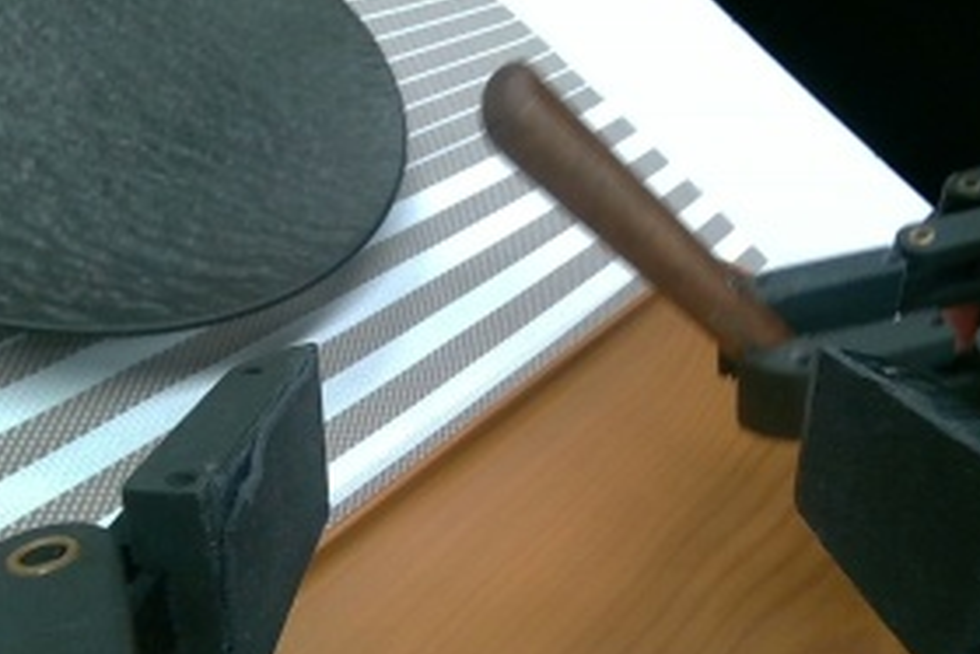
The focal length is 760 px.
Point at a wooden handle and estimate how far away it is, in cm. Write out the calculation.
Location: (540, 134)
Edges: (606, 243), (649, 198)
Size in pixels = √((649 − 606)² + (243 − 198)²) = 62 px
Physical size ≈ 1.0 cm
Depth = focal length × physical size ÷ size in pixels = 760 × 1.0 ÷ 62 = 12.3 cm
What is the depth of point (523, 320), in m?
0.285
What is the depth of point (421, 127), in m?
0.317
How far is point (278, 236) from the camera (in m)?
0.240
